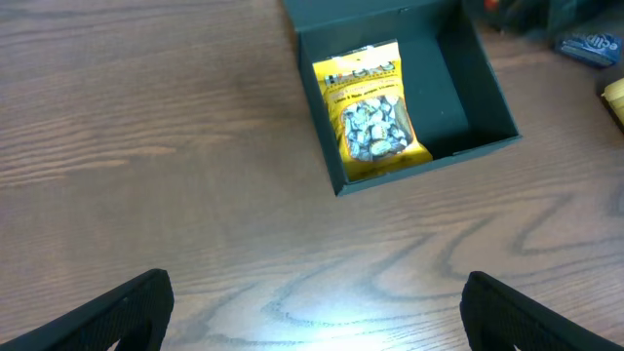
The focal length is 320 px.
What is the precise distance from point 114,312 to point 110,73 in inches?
17.51

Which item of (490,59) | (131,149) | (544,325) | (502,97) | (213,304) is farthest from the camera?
(490,59)

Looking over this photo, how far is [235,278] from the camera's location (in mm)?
373

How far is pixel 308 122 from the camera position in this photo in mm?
410

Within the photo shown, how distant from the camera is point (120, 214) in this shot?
0.38 meters

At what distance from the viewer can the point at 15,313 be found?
0.36 meters

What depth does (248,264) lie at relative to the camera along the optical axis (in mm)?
376

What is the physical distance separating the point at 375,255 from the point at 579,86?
0.36 metres

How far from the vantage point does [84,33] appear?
0.43 metres

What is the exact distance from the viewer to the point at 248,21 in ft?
1.43

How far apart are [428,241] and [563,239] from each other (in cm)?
17.0

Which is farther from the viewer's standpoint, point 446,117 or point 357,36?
point 446,117

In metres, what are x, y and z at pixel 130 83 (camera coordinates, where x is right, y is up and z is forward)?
(-0.243, 0.122, 0.414)

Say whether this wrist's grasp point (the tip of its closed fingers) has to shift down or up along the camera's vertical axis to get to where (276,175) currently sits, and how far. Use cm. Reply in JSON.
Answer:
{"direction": "up", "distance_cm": 3.5}

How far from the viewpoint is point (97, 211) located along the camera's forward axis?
383mm

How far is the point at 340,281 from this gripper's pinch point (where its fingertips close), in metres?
0.30

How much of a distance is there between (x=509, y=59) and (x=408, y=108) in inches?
6.45

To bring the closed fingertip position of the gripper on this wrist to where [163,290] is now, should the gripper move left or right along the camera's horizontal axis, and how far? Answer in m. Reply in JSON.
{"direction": "left", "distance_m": 0.043}

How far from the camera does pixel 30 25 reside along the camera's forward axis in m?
0.43

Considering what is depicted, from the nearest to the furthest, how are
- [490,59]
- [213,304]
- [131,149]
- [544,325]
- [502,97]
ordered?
[544,325]
[502,97]
[213,304]
[131,149]
[490,59]

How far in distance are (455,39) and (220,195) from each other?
1.154ft

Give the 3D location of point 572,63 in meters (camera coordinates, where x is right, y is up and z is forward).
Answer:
(0.358, 0.156, 0.434)

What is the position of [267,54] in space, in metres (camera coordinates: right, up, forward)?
(-0.063, 0.165, 0.426)

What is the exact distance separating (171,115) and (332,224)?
25.0 centimetres

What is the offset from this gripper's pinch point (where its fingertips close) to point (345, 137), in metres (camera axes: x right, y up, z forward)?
(0.038, 0.079, 0.285)

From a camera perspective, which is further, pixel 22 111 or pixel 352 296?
pixel 22 111

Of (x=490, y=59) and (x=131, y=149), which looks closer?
(x=131, y=149)
